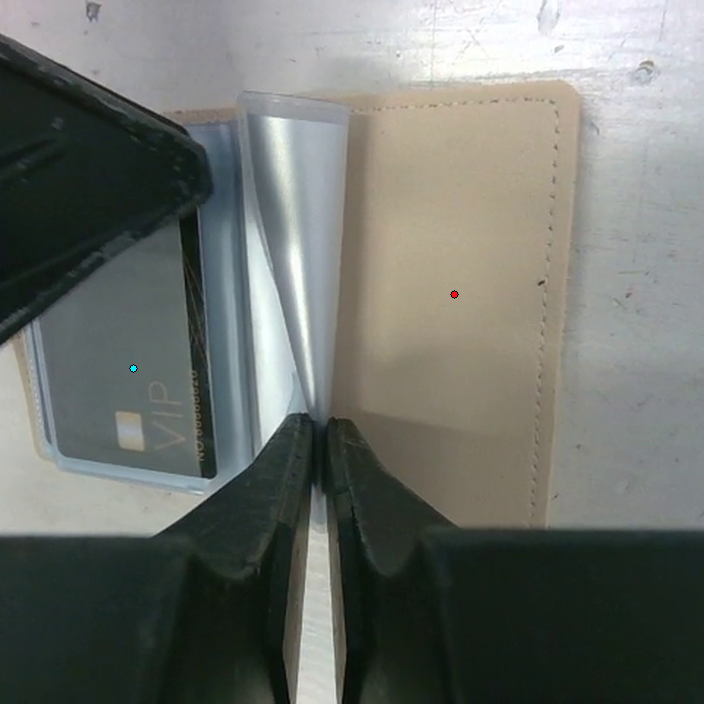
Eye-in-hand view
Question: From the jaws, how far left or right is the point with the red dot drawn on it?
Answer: right: 3.0cm

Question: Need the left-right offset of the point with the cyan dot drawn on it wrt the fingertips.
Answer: left: 4.8cm

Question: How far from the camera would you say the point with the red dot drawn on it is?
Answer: about 14.1cm

